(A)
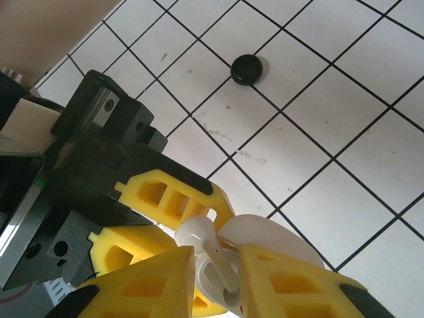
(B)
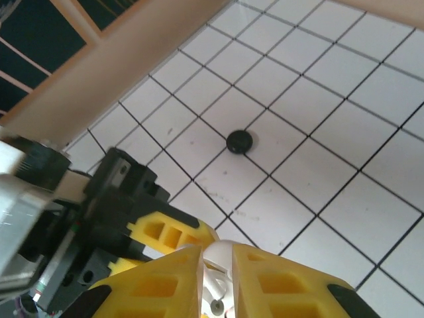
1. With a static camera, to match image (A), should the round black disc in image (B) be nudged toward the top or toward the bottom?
Toward the top.
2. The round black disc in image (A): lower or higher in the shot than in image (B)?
Higher.
